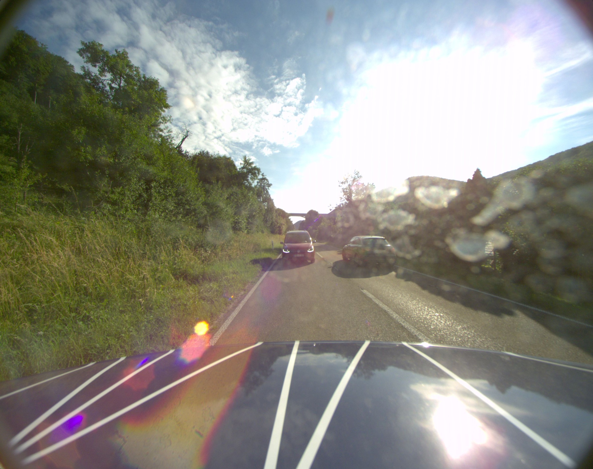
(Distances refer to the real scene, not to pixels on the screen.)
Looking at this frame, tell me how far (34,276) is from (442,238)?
601 inches

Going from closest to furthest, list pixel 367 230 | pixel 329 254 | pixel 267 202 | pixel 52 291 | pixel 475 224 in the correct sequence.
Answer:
1. pixel 52 291
2. pixel 475 224
3. pixel 329 254
4. pixel 367 230
5. pixel 267 202

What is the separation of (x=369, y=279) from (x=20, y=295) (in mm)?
8078

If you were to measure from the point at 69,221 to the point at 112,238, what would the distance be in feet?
5.66

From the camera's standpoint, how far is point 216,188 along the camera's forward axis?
52.4 ft

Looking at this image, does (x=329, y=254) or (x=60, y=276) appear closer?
(x=60, y=276)

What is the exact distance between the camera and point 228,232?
579 inches

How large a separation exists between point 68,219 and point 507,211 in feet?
46.4

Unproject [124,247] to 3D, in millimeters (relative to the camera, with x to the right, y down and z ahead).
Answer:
(-4657, 291, 5610)

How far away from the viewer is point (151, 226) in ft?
26.5

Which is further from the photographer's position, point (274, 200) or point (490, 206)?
point (274, 200)

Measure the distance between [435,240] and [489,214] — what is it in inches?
125

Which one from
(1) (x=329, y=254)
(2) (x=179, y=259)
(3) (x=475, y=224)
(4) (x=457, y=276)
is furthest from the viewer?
(1) (x=329, y=254)

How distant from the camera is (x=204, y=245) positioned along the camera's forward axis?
8.47 metres

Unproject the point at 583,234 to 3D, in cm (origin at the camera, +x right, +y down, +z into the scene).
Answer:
(899, -8, 656)

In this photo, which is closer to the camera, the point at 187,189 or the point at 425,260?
the point at 187,189

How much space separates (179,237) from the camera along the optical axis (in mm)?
8251

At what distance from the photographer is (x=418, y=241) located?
47.4 ft

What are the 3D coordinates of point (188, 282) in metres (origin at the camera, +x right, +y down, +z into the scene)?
(-3.34, 1.39, 6.36)

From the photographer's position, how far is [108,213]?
7.12m

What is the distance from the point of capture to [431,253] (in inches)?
502

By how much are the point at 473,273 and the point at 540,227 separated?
3524mm

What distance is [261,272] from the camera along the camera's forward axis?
9.19 metres
